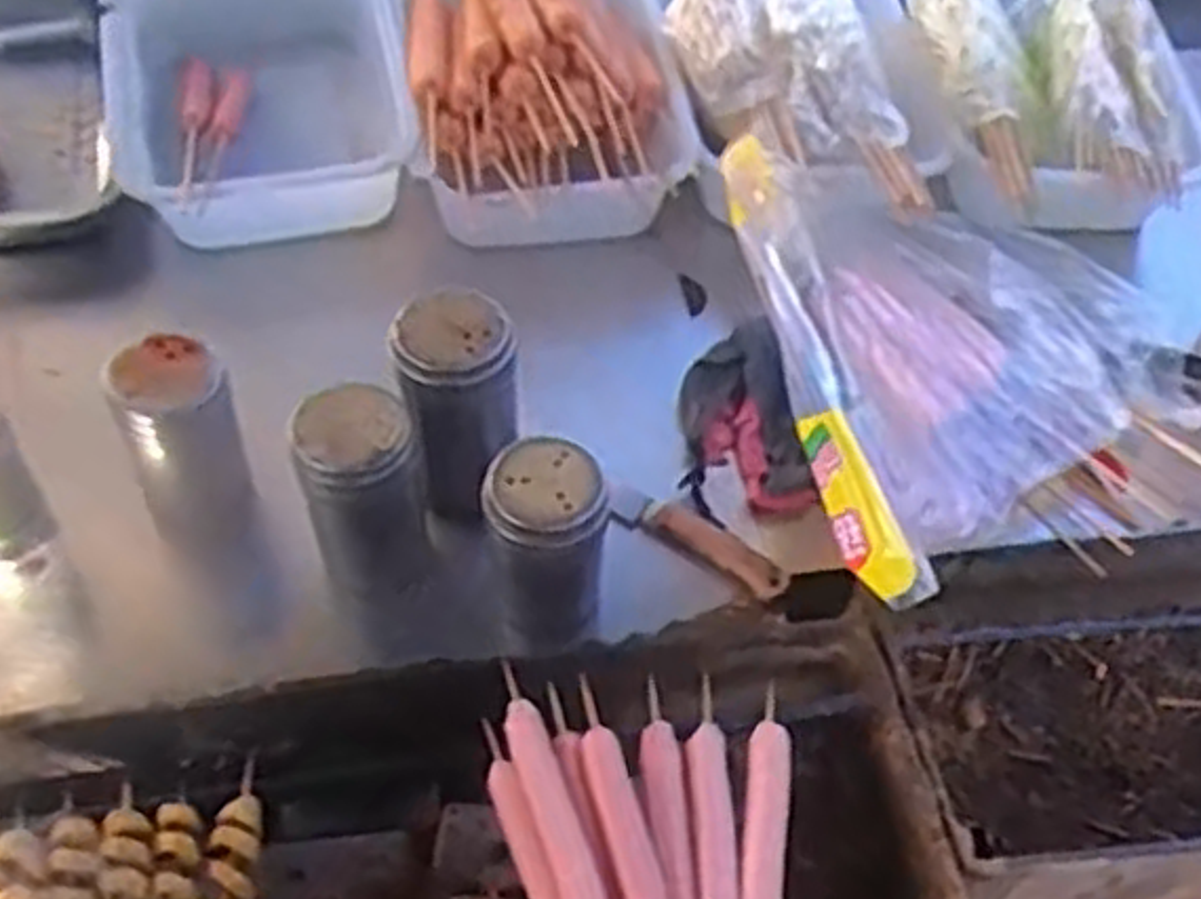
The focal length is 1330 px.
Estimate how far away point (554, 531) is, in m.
0.711
